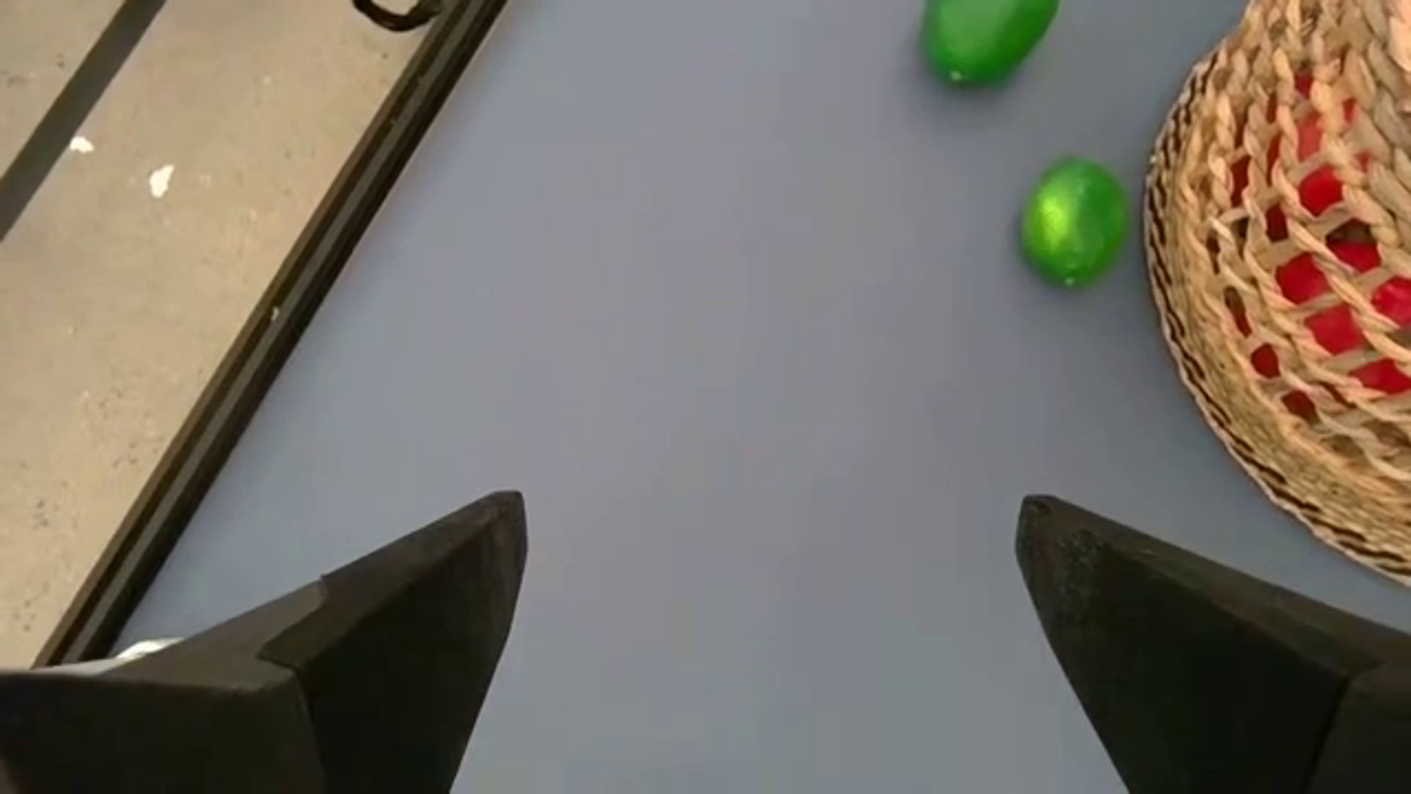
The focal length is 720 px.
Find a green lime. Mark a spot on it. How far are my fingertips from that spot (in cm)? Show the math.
Where the fingertips would meet: at (777, 529), depth ≈ 11.0 cm
Green lime: at (1074, 210), depth ≈ 36.4 cm
Forward = object depth - fingertip depth = 36.4 - 11.0 = 25.4 cm
Right of the fingertips ≈ 17.6 cm
Down from the fingertips ≈ -11.8 cm
Distance = sqrt(forward^2 + right^2 + down^2) = sqrt(25.4^2 + 17.6^2 + (-11.8)^2) = 33.1 cm
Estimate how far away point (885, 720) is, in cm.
36.9
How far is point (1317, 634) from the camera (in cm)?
6.3
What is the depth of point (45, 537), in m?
1.235
